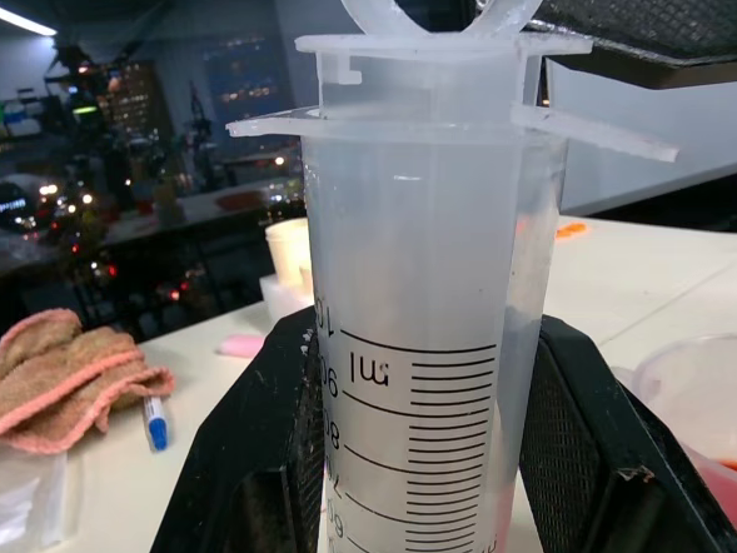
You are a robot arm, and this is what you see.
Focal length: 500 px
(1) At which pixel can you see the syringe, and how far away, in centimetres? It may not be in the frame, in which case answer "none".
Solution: (417, 357), 7.0cm
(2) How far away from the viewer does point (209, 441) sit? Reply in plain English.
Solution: Maybe 6.2cm.
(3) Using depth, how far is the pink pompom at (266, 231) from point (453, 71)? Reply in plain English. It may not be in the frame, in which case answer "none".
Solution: none
